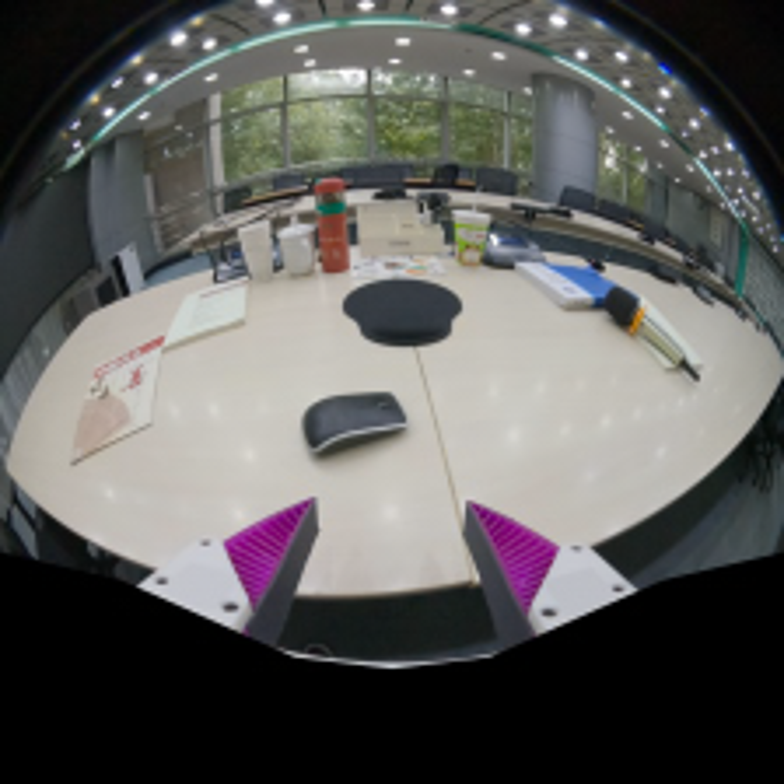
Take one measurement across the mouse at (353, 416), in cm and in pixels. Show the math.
True size ≈ 9.8 cm
Edge pixels: (307, 432), (397, 403)
Size in pixels = √((397 − 307)² + (432 − 403)²) = 95 px
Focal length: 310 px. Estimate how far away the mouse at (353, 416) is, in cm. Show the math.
Depth = focal length × true size / size in pixels = 310 × 9.8 / 95 = 32.0 cm
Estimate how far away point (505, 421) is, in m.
0.327
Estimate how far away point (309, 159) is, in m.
3.813
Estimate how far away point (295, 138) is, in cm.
347.8
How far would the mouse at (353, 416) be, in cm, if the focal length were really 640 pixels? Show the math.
Depth = focal length × true size / size in pixels = 640 × 9.8 / 95 = 66.0 cm
